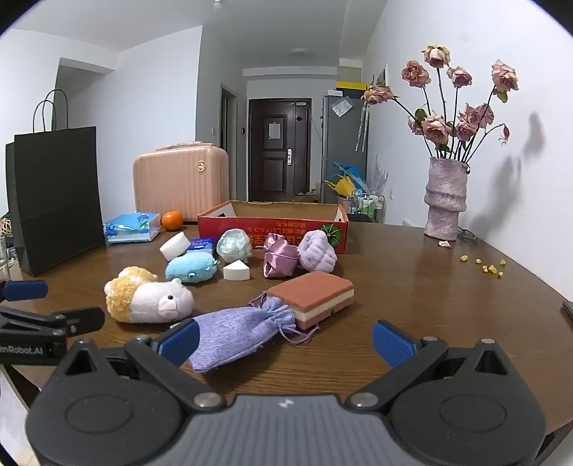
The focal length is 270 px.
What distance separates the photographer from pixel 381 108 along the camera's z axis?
84.22 inches

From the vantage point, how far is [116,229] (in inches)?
23.18

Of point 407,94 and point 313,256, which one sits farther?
point 407,94

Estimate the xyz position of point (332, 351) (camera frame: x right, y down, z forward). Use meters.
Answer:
(0.049, 0.100, 0.275)

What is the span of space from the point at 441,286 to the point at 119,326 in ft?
1.69

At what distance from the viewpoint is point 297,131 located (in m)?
4.58

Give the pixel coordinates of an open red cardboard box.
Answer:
[271,229]

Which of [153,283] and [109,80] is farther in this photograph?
[109,80]

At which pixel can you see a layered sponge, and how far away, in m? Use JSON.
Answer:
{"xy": [315, 297], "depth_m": 0.314}

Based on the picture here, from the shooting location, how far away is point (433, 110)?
1.09 m

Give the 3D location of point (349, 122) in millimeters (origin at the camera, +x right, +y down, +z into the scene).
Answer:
(754, -1652, 2871)

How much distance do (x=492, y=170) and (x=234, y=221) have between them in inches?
32.50

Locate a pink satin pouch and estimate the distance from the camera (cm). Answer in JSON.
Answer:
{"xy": [279, 254], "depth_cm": 43.3}

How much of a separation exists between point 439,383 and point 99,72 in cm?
423.8

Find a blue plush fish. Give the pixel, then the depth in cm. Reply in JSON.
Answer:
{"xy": [191, 267], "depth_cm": 40.5}

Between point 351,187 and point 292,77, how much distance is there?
2.96 metres

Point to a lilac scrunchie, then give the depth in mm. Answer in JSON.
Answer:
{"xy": [317, 251], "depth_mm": 433}

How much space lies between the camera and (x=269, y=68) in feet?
12.73

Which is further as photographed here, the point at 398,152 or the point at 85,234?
the point at 398,152

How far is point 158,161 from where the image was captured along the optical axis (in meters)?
0.71

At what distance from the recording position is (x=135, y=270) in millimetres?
331

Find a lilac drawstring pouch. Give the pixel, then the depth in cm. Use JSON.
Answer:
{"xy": [236, 333], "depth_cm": 24.1}

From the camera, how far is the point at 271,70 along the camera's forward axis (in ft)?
12.78
